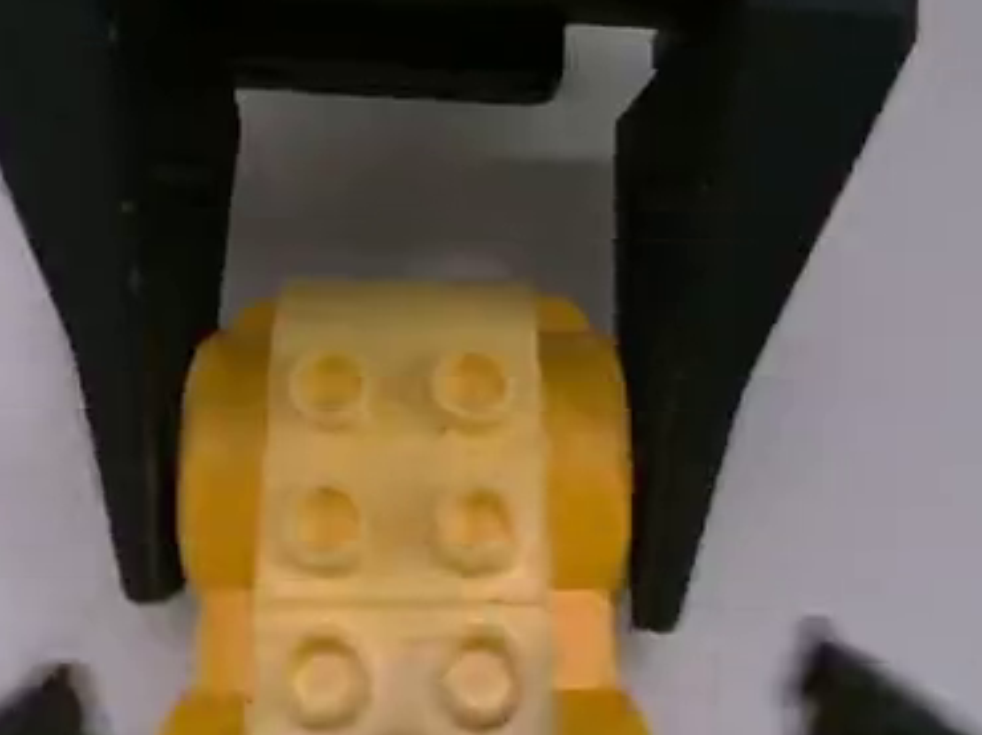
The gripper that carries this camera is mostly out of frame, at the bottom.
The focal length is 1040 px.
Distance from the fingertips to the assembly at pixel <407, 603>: 1.4 cm.
